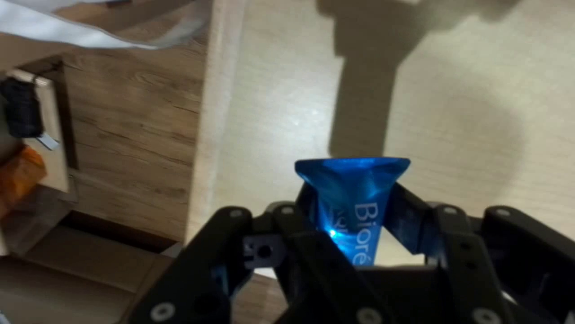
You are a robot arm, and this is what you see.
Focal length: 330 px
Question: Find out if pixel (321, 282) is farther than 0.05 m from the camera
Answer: yes

